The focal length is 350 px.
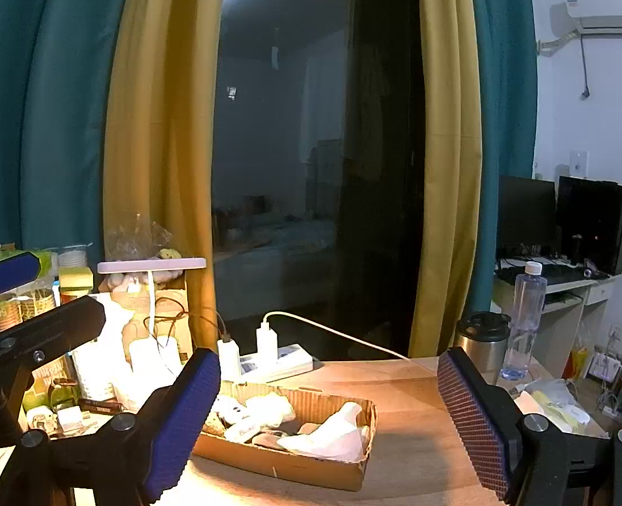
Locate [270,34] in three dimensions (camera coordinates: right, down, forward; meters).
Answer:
(-0.141, -0.726, 0.996)

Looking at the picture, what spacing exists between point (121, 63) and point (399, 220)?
1019 mm

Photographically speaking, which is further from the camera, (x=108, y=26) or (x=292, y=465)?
(x=108, y=26)

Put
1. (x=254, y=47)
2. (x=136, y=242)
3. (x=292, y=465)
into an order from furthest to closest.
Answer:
(x=254, y=47)
(x=136, y=242)
(x=292, y=465)

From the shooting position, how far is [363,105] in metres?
1.219

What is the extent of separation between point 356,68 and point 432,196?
0.590 meters

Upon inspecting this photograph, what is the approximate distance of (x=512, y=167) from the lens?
142.2cm

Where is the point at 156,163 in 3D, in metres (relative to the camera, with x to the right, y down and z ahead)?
(-0.334, -0.192, 0.686)

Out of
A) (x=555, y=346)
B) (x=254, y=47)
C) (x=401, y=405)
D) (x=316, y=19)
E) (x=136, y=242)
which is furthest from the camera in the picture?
(x=555, y=346)

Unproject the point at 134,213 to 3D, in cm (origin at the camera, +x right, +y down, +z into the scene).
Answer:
(-36.5, -8.2, 65.6)

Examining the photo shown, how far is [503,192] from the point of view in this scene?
1.378m

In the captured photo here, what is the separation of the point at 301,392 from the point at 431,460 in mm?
216

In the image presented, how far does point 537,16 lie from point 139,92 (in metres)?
2.407

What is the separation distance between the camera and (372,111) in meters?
1.222

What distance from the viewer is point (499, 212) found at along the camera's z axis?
138.8cm

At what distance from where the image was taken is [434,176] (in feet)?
3.256

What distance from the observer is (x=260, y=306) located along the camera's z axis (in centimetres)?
110.1

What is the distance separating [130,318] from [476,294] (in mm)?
1057

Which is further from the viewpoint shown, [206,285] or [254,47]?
[254,47]

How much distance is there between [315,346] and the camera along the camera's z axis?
109.5 cm

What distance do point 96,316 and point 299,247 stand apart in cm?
103.6

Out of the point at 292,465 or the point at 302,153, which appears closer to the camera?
the point at 292,465

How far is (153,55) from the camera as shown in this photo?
570mm
